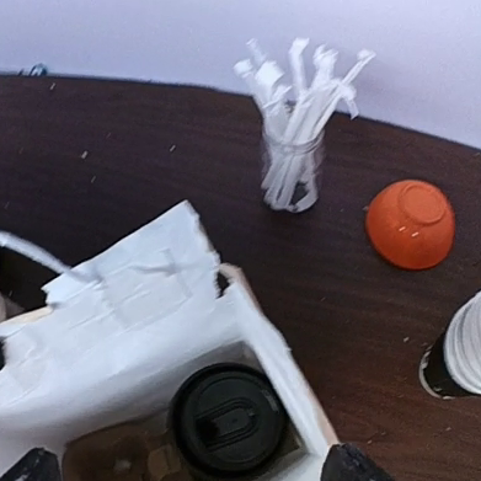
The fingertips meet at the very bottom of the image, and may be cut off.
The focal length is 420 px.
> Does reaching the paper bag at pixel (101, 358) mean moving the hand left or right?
left
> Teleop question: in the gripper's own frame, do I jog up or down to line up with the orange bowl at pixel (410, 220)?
down
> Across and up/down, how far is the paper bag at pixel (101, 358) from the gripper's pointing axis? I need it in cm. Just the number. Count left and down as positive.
[5.3, 7.2]
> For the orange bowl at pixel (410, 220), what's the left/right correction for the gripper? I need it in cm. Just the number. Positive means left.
-25.1
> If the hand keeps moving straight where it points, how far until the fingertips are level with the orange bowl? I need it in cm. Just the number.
33.7
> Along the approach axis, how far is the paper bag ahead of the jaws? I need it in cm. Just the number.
13.5
